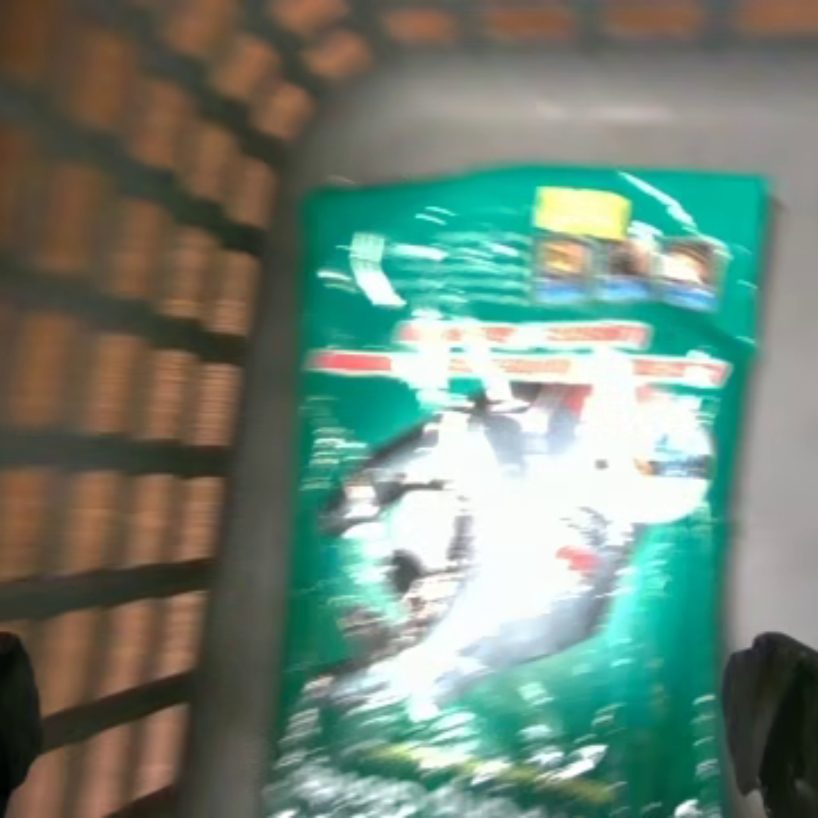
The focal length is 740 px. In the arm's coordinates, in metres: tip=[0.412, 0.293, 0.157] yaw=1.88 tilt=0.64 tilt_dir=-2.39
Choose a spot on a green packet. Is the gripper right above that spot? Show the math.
Green packet: at (530, 332)
Spot straight below the gripper: (523, 573)
Gap right in the picture ≈ 0.002 m
Gap up in the picture ≈ 0.073 m
Picture right, in the arm's axes = (cos(yaw), sin(yaw)) = (cos(1.88), sin(1.88)) = (-0.304, 0.953)
Picture up, in the arm's axes = (-sin(yaw), cos(yaw)) = (-0.953, -0.304)
Move = gap right × picture right + gap up × picture up = 0.002 × (-0.304, 0.953) + 0.073 × (-0.953, -0.304) = (-0.070, -0.020) m
Goal = tip + move = (0.412, 0.293) + (-0.070, -0.020) = (0.342, 0.273) m
Distance to move = √((-0.070)² + (-0.020)²) = 0.073 m
Lined up (within 0.02 m)? 0.073 ≥ 0.02, so no
